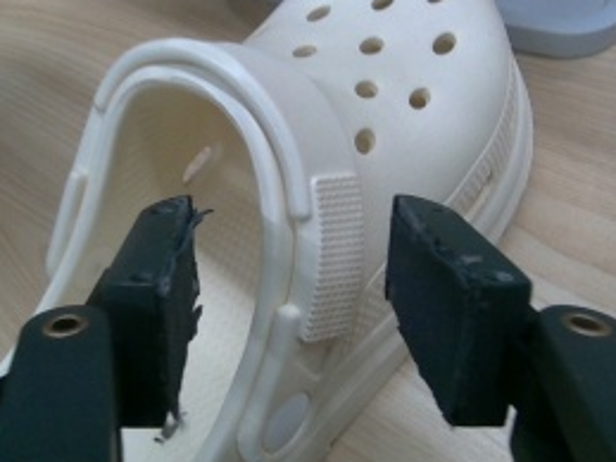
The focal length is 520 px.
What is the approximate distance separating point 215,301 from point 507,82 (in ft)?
0.422

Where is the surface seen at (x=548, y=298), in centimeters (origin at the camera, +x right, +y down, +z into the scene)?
(7.8, 2.2, 17.9)

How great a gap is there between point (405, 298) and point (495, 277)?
0.073 ft

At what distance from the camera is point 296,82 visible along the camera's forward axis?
0.365ft

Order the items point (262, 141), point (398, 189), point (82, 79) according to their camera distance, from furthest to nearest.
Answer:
point (82, 79) → point (398, 189) → point (262, 141)

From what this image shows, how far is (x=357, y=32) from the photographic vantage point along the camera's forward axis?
6.45 inches

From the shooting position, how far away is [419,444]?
0.165 m

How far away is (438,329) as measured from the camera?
0.083 meters

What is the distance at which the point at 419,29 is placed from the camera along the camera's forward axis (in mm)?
164

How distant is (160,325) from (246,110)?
5.6cm

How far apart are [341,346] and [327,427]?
0.121ft

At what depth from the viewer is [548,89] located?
219 mm

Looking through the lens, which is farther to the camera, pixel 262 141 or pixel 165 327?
pixel 262 141

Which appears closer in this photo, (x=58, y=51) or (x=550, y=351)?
(x=550, y=351)

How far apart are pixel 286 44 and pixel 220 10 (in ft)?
0.507

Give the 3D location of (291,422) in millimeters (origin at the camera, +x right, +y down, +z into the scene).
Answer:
(-4, 46, 126)

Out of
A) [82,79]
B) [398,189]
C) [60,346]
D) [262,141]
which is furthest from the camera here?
[82,79]

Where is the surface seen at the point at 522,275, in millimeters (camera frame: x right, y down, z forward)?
(29, 6, 75)

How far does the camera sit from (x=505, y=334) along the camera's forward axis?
75 millimetres

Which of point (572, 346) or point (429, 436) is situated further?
point (429, 436)

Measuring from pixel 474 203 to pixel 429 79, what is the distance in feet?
0.135

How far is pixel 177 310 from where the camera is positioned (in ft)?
0.261

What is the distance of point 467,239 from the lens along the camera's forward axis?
8.5 centimetres
